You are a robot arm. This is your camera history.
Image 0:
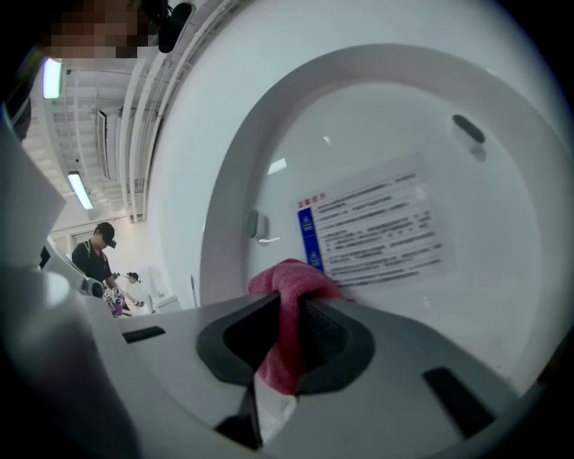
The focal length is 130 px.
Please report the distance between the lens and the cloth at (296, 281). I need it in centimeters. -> 10.2
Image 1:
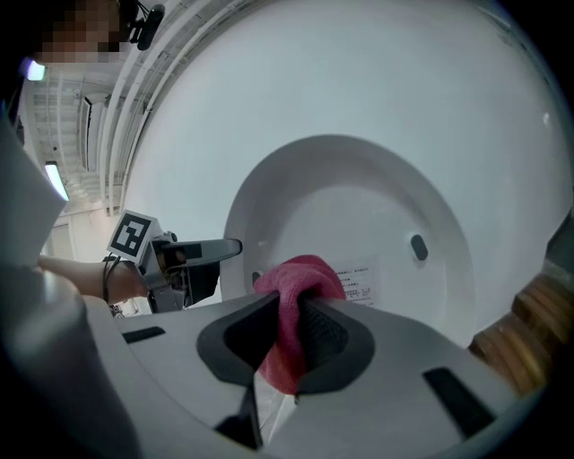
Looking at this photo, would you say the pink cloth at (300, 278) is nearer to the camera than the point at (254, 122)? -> yes
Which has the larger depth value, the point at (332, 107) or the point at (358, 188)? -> point at (332, 107)
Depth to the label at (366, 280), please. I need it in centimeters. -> 23.6
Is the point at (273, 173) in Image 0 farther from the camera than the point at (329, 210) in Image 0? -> yes
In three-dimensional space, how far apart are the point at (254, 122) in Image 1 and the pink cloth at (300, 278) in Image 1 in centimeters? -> 49.3
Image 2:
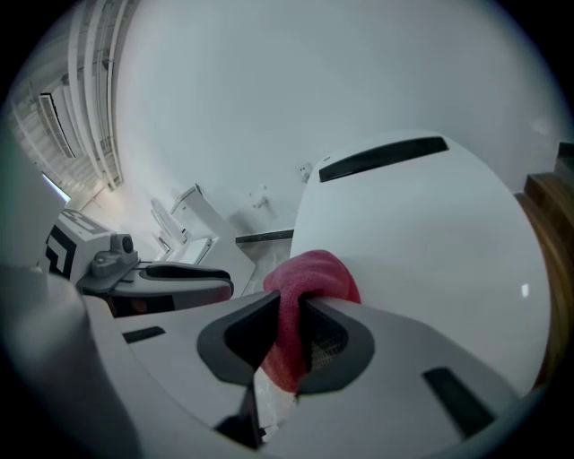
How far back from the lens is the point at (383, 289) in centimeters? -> 11.7
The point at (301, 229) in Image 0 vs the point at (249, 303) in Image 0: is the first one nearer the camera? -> no
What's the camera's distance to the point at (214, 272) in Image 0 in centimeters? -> 16.3
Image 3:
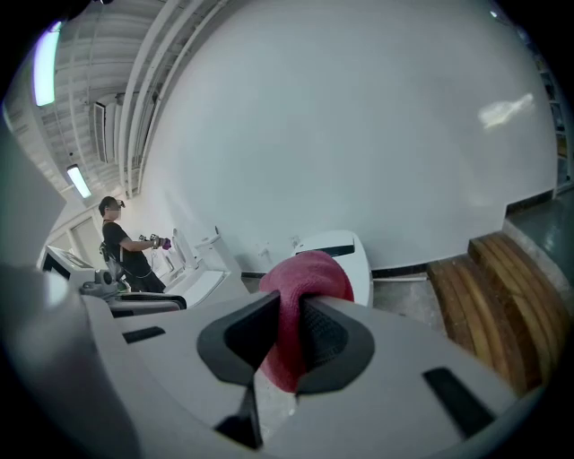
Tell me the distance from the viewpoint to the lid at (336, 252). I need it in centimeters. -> 58.6
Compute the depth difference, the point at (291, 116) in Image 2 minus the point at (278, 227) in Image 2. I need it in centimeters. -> -54.0
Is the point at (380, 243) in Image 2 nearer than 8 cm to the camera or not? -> no
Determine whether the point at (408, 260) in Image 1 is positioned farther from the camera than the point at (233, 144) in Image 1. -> no
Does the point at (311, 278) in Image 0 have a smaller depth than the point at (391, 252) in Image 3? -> yes
